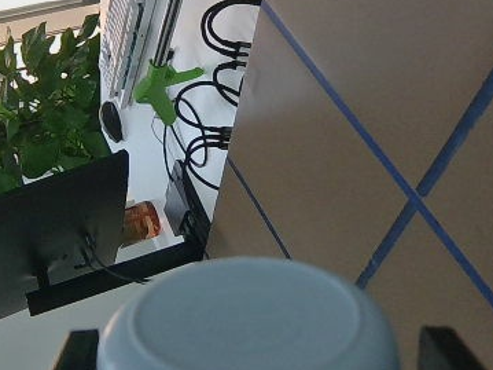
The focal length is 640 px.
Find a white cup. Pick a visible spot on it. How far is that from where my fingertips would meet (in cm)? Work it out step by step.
Where the fingertips would meet: at (255, 352), depth ~ 16.0 cm
White cup: at (241, 355), depth ~ 12.4 cm
Ahead = object depth - fingertip depth = 12.4 - 16.0 = -3.6 cm
Right of the fingertips ~ -0.6 cm
Down from the fingertips ~ -1.3 cm
Total distance = sqrt(ahead**2 + right**2 + down**2) = sqrt((-3.6)**2 + (-0.6)**2 + (-1.3)**2) = 3.9 cm
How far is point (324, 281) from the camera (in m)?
0.141
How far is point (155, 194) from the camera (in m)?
1.406
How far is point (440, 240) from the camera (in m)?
0.463
